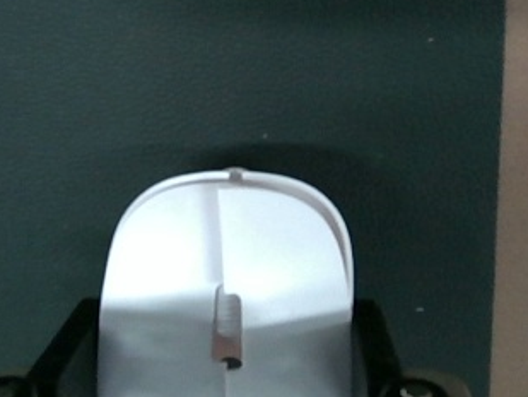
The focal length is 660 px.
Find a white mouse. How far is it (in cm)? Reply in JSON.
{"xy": [224, 329], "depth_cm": 13.7}
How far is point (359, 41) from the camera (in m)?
0.162
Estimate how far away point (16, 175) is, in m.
0.174
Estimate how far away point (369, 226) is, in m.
0.174
